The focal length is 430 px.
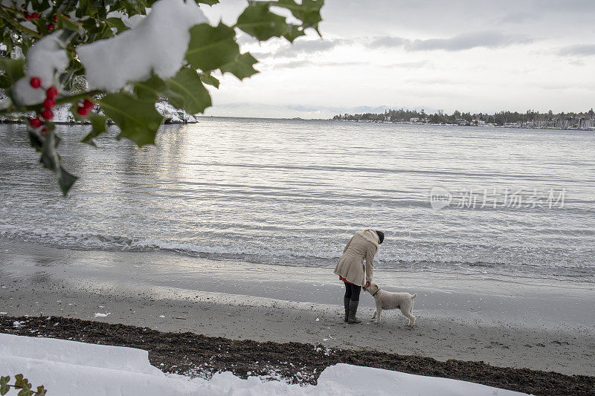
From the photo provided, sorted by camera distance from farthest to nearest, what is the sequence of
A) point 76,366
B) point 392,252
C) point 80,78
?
point 392,252 → point 76,366 → point 80,78

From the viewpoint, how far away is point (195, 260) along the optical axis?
38.9 ft

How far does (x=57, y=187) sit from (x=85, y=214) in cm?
623

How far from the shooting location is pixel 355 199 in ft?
69.6

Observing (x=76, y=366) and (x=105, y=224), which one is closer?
(x=76, y=366)

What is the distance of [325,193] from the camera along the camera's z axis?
22.4m

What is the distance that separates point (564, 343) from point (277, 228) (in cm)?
937

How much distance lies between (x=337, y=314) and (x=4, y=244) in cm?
1011

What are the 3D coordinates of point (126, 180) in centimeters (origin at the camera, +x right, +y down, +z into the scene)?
(-983, -103, 2464)

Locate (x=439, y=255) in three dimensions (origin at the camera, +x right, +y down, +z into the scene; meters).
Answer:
(4.33, 1.75, 13.06)

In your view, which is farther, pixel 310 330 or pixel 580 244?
pixel 580 244

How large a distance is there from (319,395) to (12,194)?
20.1 meters

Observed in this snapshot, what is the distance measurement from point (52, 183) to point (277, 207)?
489 inches

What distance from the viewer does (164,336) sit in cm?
668

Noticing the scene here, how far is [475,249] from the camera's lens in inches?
548

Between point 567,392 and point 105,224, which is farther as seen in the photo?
point 105,224

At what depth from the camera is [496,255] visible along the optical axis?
13.4 m

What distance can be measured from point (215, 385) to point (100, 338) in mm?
3324

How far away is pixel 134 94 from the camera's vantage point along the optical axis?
0.77m

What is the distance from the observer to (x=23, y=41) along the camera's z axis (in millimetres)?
1457

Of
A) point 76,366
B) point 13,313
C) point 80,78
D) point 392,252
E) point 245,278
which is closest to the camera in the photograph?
point 80,78

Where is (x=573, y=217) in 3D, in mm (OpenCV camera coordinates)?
(12131, 849, 18781)

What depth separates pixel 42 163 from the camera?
0.74 meters
